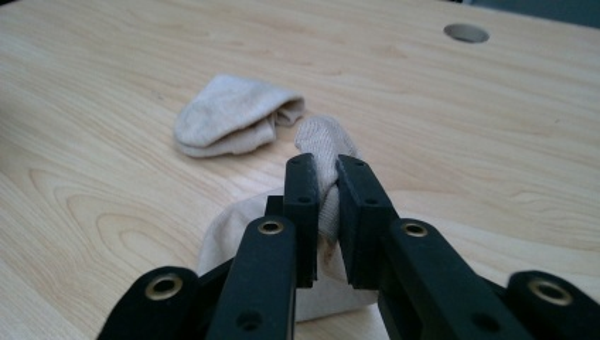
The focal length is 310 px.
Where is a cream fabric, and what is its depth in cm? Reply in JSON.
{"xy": [225, 123], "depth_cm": 20.8}
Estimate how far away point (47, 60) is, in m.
0.316
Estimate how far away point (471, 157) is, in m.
0.223
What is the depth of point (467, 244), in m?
0.179
